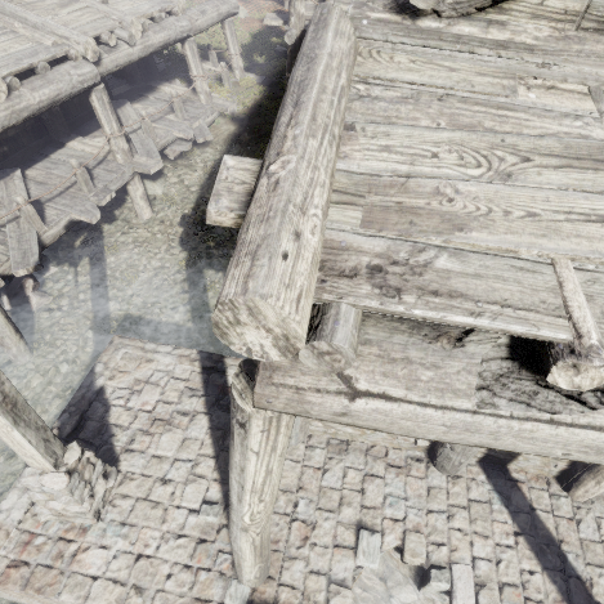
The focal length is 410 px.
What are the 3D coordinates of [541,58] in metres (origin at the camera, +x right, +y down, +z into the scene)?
(1.60, -1.62, 2.66)

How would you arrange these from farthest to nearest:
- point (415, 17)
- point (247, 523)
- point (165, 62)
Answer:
1. point (165, 62)
2. point (247, 523)
3. point (415, 17)

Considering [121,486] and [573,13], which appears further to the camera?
[121,486]

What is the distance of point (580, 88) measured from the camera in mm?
2698

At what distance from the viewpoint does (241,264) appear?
1.74 metres

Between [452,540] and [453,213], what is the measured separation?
5687mm

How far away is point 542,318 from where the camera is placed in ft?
5.82

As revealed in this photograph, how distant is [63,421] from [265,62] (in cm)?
1531

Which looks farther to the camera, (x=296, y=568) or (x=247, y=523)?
(x=296, y=568)

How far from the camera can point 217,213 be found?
7.14 ft

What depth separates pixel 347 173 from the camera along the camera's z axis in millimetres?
2241

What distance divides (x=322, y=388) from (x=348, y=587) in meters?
4.91

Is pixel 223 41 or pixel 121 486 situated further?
pixel 223 41

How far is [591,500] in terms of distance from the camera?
249 inches

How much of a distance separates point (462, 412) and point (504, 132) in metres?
1.71

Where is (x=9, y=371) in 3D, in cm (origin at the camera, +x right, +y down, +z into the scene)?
(-621, 149, 921)

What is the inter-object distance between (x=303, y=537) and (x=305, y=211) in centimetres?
546

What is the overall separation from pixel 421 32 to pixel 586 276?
1947 millimetres

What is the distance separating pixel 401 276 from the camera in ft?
6.21

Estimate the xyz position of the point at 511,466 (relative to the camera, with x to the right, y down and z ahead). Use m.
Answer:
(3.51, 2.74, 6.61)

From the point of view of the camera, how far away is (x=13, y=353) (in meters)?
9.09

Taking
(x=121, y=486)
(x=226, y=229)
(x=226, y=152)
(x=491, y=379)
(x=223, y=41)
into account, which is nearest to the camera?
(x=491, y=379)

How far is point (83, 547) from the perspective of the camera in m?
5.70
